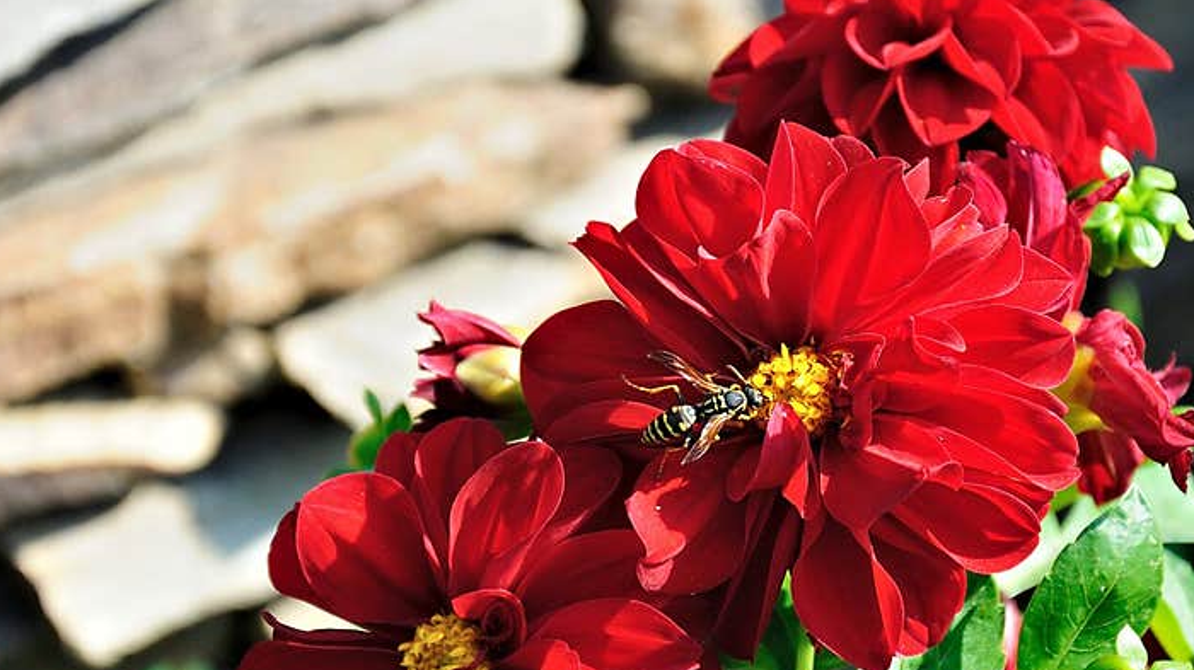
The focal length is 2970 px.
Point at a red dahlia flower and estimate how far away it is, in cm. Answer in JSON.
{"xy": [819, 387], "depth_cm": 36.0}
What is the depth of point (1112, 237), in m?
0.40
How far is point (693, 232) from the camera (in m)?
0.36
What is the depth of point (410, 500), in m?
0.36
